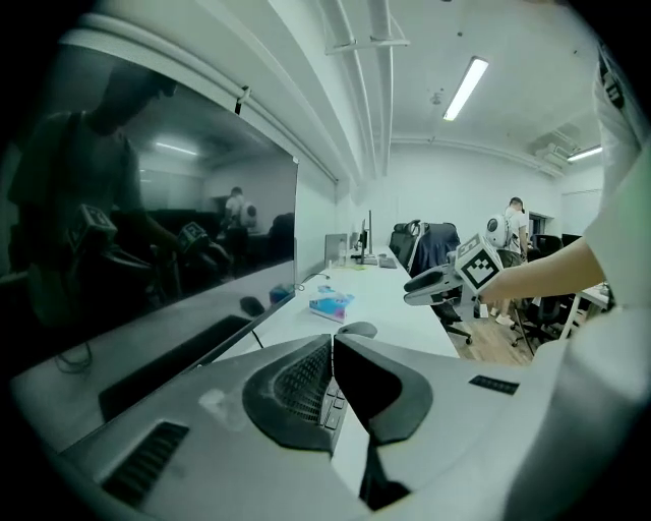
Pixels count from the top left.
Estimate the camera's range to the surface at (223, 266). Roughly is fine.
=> 198 millimetres
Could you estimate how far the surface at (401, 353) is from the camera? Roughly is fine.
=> 67 millimetres
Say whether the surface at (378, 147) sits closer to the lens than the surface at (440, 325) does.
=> no
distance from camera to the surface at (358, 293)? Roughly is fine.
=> 687 millimetres
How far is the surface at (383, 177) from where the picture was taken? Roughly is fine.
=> 2667 millimetres
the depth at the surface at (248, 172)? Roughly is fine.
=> 215 millimetres
